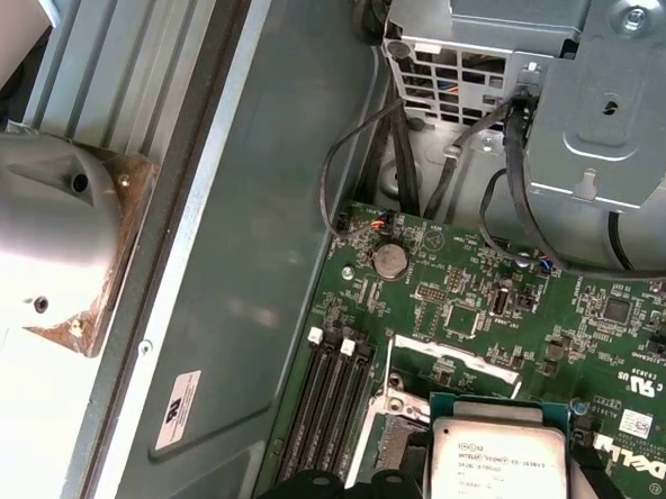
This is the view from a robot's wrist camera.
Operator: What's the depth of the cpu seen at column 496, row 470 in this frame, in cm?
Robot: 14.3 centimetres
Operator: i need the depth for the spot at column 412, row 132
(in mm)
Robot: 285 millimetres
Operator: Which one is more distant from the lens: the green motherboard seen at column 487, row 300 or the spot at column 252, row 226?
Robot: the green motherboard seen at column 487, row 300
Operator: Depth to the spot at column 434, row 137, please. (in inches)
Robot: 11.1 inches
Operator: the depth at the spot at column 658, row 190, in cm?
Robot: 24.3 centimetres
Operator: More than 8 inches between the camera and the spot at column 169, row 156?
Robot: nope
